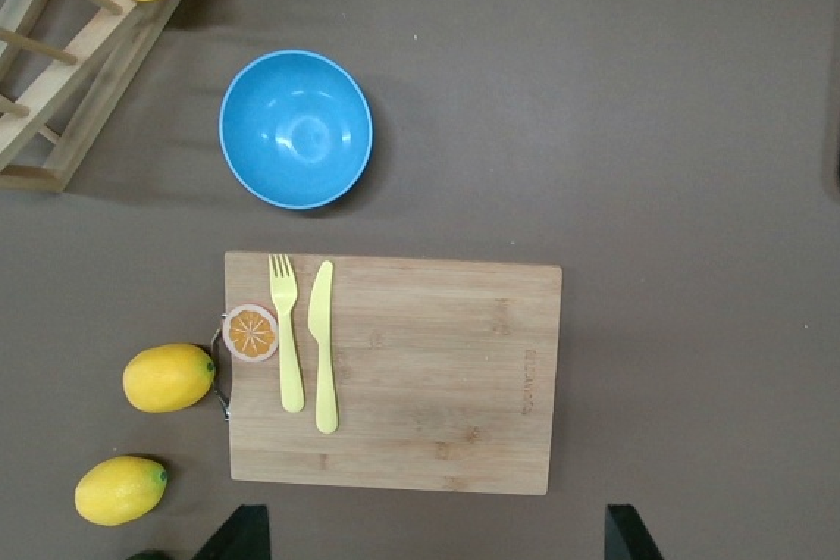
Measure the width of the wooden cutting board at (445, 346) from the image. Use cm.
32.2 cm

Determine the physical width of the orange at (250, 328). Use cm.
5.4 cm

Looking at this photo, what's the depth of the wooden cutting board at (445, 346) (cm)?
56.3 cm

